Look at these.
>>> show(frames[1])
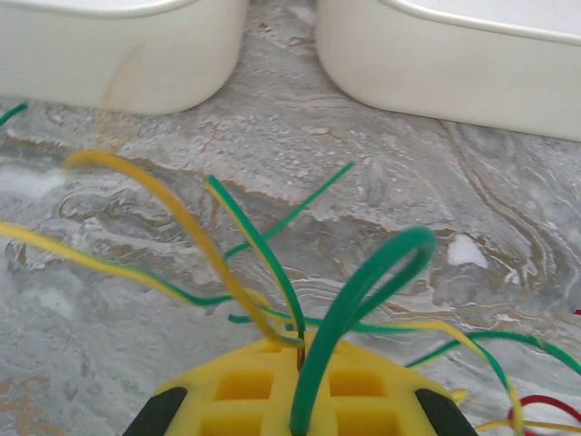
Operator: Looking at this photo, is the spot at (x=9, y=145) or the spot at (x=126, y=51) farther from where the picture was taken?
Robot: spot at (x=9, y=145)
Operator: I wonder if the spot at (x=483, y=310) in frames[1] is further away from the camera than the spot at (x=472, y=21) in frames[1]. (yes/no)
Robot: yes
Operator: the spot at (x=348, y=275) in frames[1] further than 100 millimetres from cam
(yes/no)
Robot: yes
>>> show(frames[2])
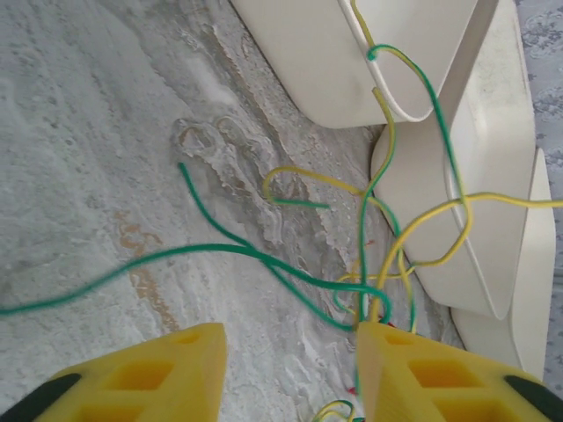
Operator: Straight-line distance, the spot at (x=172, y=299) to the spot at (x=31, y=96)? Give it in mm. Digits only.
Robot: 111
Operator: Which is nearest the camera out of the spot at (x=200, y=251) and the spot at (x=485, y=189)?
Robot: spot at (x=200, y=251)
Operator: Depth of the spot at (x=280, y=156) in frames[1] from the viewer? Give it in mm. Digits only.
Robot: 197
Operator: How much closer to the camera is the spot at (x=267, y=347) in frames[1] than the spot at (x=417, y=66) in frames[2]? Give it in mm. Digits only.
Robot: 196
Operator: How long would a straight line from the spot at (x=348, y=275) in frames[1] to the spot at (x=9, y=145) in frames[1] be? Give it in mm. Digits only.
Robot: 188
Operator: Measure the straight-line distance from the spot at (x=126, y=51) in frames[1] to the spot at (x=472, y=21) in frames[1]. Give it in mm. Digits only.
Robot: 139
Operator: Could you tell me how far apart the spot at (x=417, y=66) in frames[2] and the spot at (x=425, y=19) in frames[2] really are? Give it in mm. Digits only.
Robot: 102
